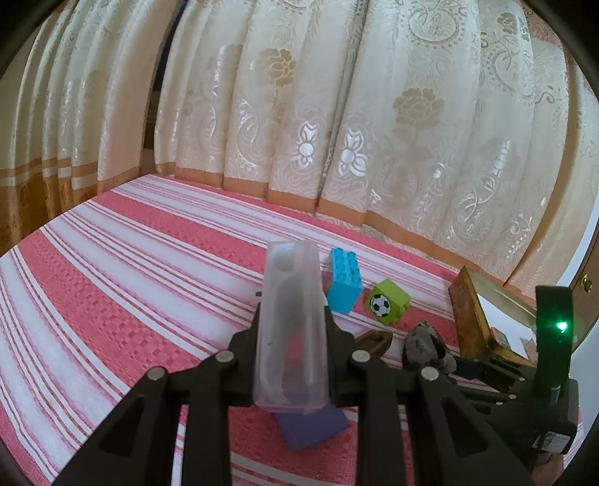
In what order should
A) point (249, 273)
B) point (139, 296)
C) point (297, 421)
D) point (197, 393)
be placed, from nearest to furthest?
point (197, 393)
point (297, 421)
point (139, 296)
point (249, 273)

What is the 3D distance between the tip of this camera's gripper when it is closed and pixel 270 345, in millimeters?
53

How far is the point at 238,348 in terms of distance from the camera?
3.34 inches

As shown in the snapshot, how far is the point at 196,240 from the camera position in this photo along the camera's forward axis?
274 millimetres

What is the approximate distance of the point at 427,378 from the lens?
0.061 m

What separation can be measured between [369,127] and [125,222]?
0.393 m

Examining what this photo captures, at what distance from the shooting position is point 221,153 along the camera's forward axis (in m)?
0.395

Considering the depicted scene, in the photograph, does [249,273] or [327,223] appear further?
[327,223]

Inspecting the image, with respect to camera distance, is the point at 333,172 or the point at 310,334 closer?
the point at 310,334

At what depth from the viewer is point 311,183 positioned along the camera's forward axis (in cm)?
39.1

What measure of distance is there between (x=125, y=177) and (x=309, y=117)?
389 millimetres

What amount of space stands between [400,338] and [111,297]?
0.298 meters

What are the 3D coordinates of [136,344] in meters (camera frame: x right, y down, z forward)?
(-0.123, 0.069, 0.138)

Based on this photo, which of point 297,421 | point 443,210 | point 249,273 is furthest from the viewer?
point 443,210

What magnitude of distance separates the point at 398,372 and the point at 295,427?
3.18 inches

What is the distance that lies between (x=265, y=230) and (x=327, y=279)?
0.142 meters

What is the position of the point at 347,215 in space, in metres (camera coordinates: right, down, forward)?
(0.100, -0.075, 0.408)

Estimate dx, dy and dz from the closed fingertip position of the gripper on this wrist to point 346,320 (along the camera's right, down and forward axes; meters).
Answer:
(0.055, 0.031, 0.095)

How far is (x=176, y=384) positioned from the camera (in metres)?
0.065

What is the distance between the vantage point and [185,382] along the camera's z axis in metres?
0.067

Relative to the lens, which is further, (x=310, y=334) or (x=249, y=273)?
(x=249, y=273)

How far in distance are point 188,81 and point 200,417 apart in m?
0.502

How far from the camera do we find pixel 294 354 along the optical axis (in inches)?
3.01

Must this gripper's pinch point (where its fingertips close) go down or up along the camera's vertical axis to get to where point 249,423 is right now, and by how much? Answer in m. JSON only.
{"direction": "down", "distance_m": 0.075}

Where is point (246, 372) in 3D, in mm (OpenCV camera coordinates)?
(-16, 41, 72)

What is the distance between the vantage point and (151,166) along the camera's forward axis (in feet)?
1.429

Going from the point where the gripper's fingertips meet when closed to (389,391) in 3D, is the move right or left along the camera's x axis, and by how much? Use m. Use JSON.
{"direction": "right", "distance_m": 0.030}
